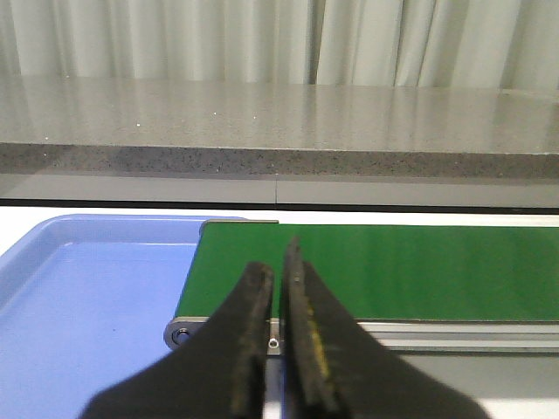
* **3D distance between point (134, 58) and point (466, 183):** 89.2cm
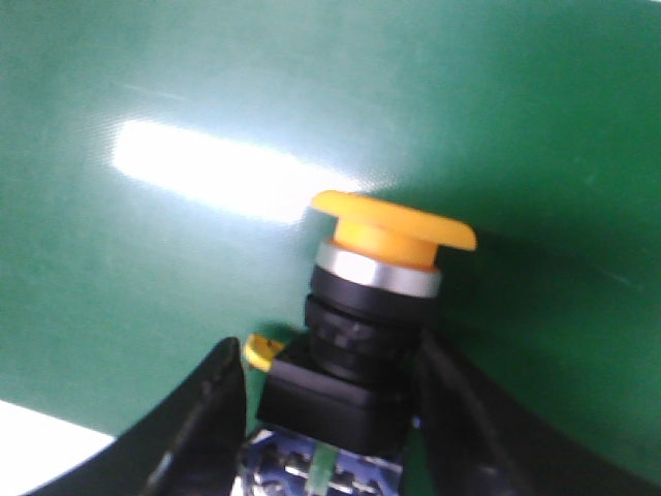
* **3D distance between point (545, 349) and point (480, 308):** 2.0cm
